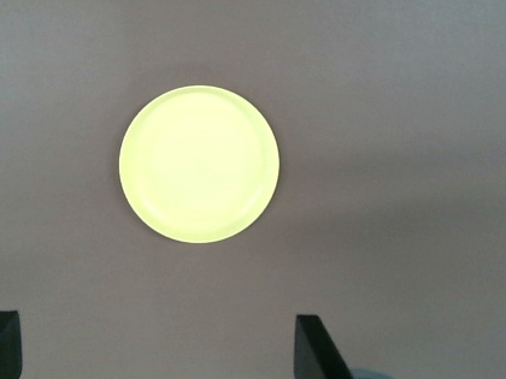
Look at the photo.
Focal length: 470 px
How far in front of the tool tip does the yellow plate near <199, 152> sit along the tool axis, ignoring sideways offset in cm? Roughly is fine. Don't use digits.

Thirty-nine centimetres.

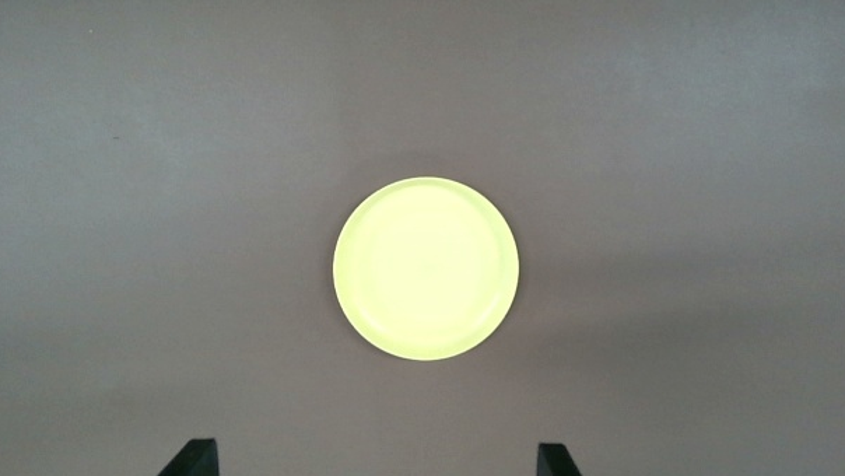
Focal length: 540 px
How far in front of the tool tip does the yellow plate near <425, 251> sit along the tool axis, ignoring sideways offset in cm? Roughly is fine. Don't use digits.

Thirty-nine centimetres.

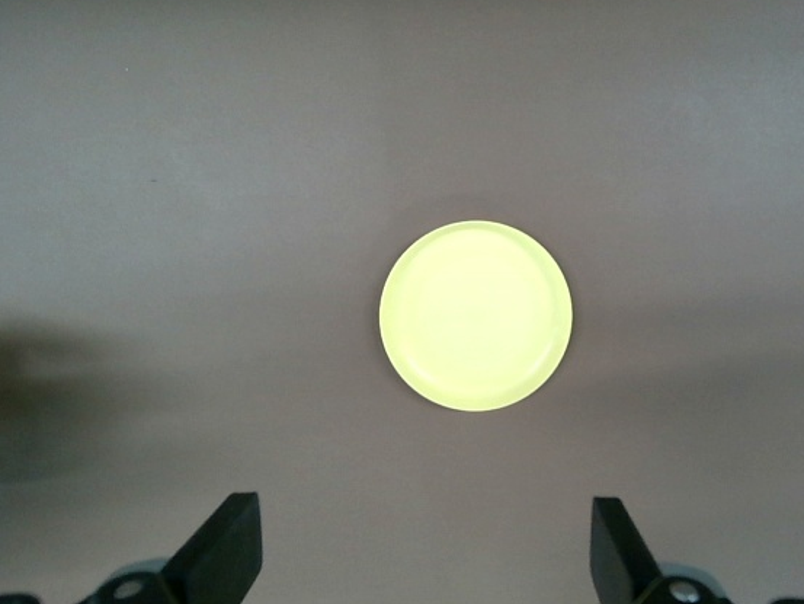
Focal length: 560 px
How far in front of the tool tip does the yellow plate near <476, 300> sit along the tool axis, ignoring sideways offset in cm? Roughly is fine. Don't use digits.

Thirty-nine centimetres.

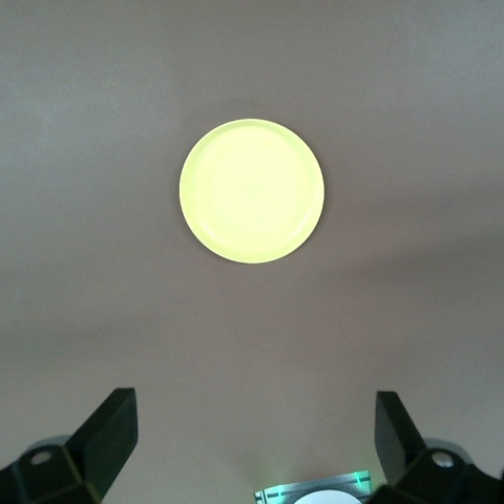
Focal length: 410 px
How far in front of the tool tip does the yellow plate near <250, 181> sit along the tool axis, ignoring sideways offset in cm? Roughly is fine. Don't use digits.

Thirty-eight centimetres.

